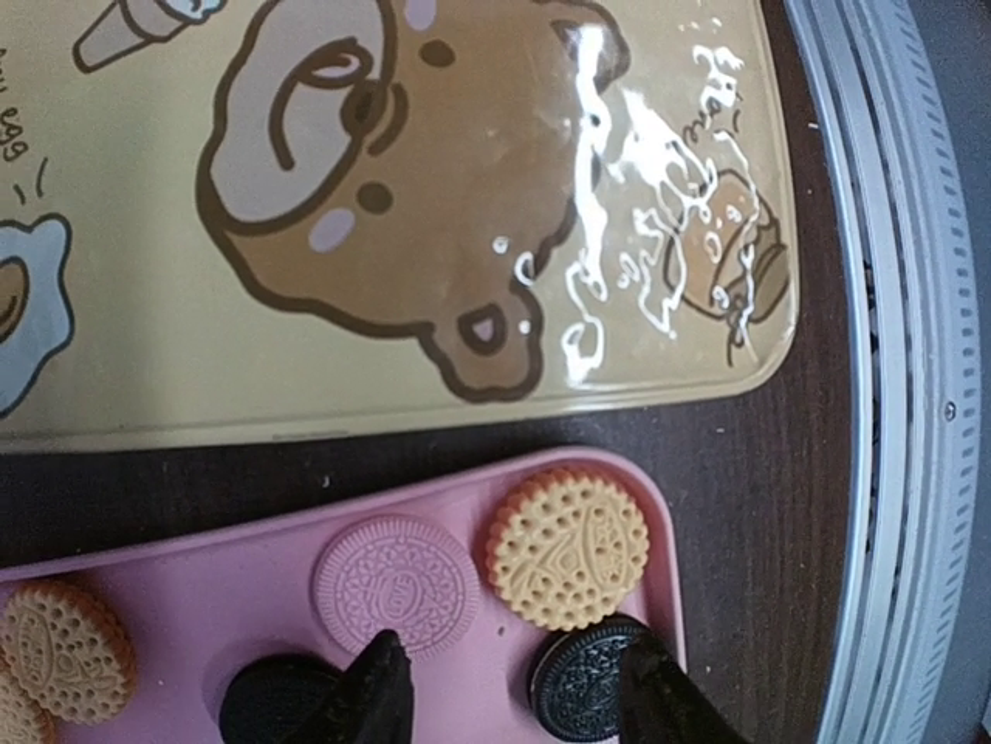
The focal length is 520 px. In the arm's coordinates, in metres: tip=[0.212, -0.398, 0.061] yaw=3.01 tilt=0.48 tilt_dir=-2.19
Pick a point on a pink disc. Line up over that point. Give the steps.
Pink disc: pixel (394, 572)
Where the gripper would land: (476, 580)
Gap right in the picture ≈ -0.023 m
Gap up in the picture ≈ 0.004 m
Picture right, in the arm's axes = (cos(yaw), sin(yaw)) = (cos(3.01), sin(3.01)) = (-0.991, 0.131)
Picture up, in the arm's axes = (-sin(yaw), cos(yaw)) = (-0.131, -0.991)
Move = gap right · picture right + gap up · picture up = -0.023 · (-0.991, 0.131) + 0.004 · (-0.131, -0.991) = (0.022, -0.007) m
Goal = tip + move = (0.212, -0.398) + (0.022, -0.007) = (0.234, -0.405) m
Length of the move = √(0.022² + (-0.007)²) = 0.023 m
Already lined up (within 0.02 m)? 0.023 ≥ 0.02, so no
